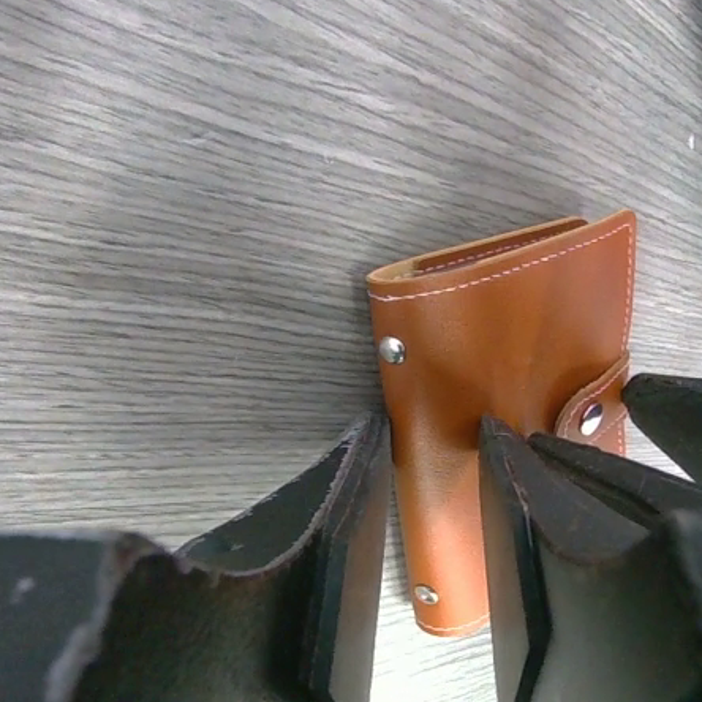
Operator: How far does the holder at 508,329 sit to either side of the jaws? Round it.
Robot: 2 cm right
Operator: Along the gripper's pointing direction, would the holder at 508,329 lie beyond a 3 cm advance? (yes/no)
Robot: no
